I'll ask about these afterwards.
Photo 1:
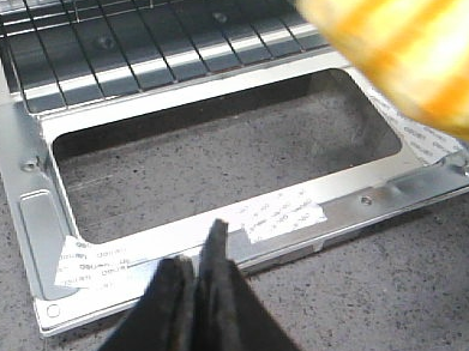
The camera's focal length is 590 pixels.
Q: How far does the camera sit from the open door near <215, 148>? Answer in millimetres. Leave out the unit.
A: 426
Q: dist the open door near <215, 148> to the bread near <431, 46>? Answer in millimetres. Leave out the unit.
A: 193
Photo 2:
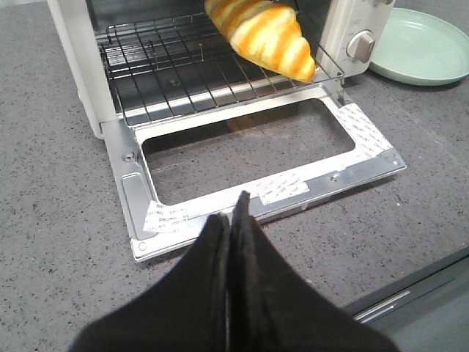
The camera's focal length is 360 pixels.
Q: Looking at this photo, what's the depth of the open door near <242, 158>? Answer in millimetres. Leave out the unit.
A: 417
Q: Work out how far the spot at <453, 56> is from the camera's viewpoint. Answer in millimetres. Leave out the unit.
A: 562
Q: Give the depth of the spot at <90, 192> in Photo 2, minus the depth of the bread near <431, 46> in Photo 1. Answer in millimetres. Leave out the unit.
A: 110
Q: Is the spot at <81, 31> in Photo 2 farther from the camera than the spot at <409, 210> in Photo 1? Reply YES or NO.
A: NO
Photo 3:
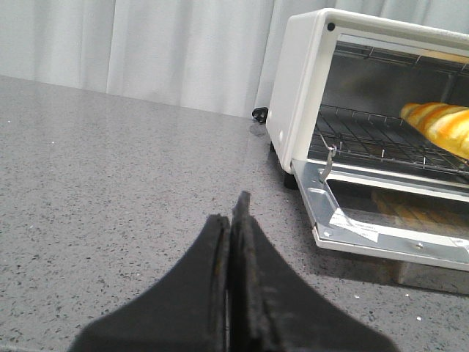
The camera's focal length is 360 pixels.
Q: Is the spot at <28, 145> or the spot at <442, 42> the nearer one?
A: spot at <442, 42>
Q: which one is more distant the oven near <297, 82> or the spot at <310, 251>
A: oven near <297, 82>
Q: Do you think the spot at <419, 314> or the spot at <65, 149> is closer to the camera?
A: spot at <419, 314>
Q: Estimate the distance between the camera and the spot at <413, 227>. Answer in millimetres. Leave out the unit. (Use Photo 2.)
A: 369
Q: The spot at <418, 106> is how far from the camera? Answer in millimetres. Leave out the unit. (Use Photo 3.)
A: 485
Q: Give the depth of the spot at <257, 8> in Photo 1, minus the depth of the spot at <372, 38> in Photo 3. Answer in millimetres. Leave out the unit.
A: 104
